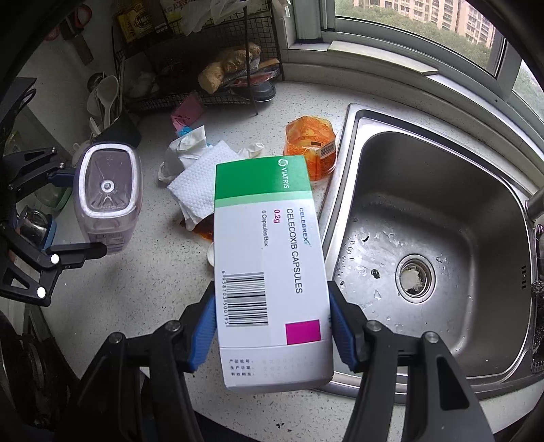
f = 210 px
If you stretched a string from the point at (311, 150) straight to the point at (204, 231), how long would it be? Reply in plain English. It's about 5.8 inches.
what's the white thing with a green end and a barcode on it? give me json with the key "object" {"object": "box of celecoxib capsules"}
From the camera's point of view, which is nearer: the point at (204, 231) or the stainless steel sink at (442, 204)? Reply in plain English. The point at (204, 231) is the nearer one.
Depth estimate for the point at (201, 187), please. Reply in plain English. The point at (201, 187) sits about 8.6 inches away.
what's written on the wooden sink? the sink is metal, not wooden, and i don't see any writing on it
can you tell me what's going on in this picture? a black gripper is holding a medicine box over a speckled counter next to an empty metal sink, with crumpled packaging, a wire rack and a window behind, and another gripper on the left holding a clear plastic container.
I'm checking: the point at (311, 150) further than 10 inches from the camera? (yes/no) No
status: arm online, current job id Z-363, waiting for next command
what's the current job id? Z-363
